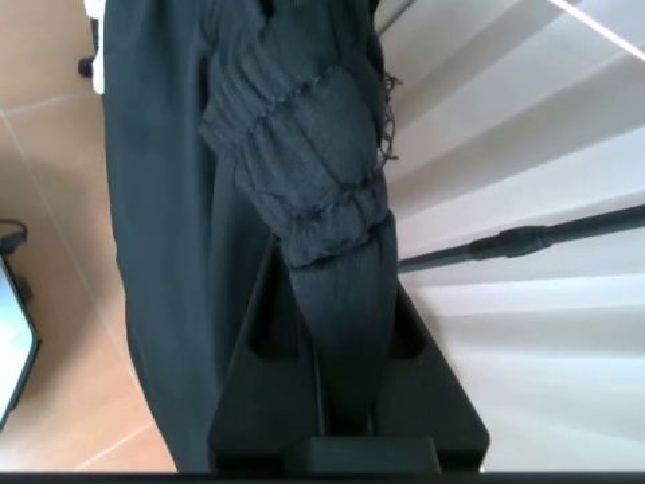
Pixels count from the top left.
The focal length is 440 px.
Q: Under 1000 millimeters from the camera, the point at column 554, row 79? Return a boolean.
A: true
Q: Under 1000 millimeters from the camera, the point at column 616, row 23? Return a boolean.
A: true
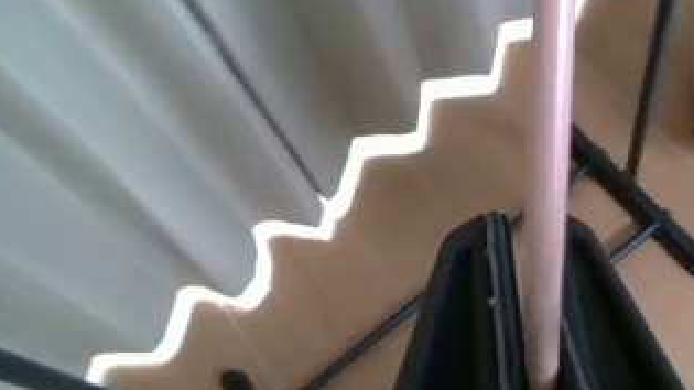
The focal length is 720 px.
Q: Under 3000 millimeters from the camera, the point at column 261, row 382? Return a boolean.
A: true
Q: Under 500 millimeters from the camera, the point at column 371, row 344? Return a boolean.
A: false
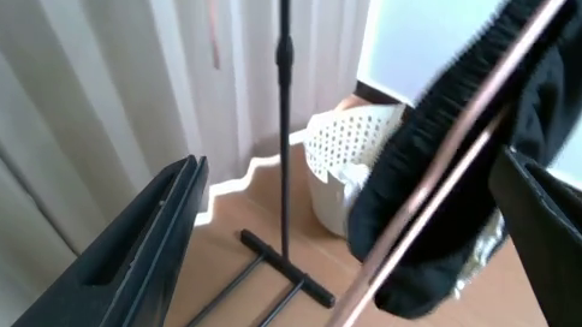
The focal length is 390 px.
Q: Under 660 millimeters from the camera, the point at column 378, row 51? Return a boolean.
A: false
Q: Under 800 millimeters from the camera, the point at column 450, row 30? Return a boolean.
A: false
